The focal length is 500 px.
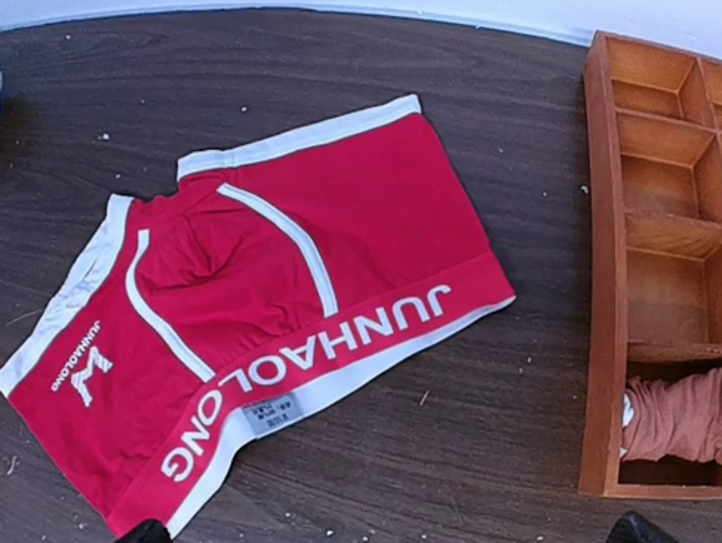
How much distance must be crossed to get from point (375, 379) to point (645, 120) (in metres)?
0.260

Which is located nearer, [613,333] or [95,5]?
[613,333]

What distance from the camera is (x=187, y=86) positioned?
0.426 metres

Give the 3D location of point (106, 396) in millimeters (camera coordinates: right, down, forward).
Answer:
(-181, 87, 319)

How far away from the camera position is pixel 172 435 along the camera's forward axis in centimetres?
30.3

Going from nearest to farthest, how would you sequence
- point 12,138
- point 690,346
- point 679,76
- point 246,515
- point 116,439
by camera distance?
point 690,346 < point 246,515 < point 116,439 < point 679,76 < point 12,138

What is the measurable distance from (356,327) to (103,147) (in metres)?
0.293

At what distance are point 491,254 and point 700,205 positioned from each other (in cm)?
17.6

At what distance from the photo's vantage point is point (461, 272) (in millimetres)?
323

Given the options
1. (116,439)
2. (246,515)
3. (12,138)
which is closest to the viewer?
(246,515)

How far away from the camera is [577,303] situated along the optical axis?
0.310 metres

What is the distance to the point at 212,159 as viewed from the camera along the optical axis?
15.06 inches

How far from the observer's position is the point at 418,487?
27.9cm

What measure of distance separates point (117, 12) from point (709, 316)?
2.189ft

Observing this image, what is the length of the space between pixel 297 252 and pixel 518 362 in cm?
16.2

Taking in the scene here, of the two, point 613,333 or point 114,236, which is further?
point 114,236

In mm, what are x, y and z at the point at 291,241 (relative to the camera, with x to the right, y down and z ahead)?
(-48, -21, 343)

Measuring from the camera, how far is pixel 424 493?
0.277 metres

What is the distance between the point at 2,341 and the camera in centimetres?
34.9

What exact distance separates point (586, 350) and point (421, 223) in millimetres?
139

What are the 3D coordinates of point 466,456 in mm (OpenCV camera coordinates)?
(62, 110, 283)

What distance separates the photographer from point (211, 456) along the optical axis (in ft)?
0.966

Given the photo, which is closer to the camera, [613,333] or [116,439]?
[613,333]
